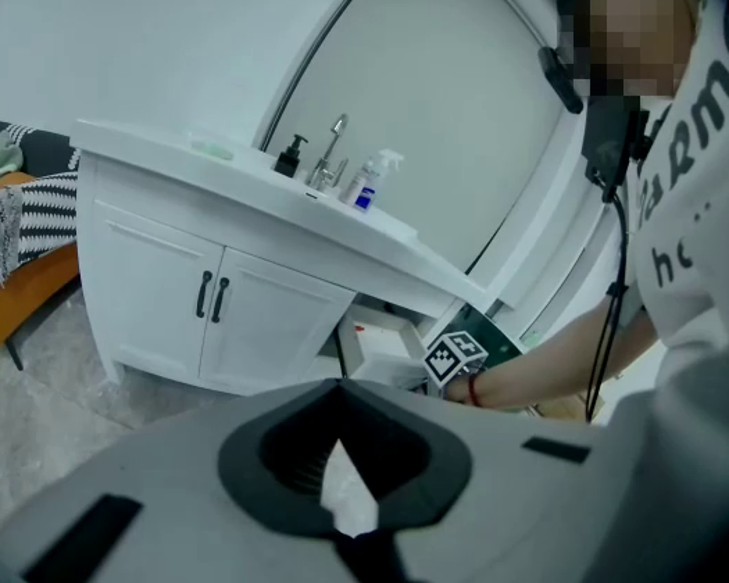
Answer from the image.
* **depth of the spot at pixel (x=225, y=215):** 29.3 centimetres.
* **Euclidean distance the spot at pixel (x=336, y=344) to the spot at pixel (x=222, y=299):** 29.2 centimetres.
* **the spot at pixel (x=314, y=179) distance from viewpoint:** 65.0 centimetres.
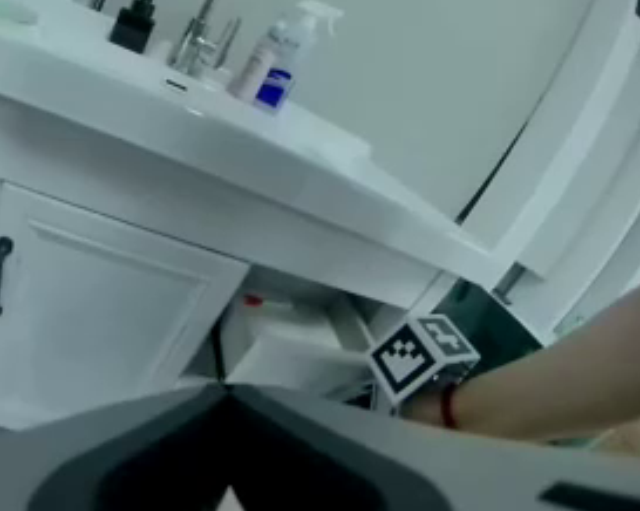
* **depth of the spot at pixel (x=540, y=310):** 213.2 centimetres.
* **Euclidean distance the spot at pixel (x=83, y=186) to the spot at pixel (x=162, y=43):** 47.0 centimetres.
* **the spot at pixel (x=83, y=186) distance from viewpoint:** 28.4 centimetres.
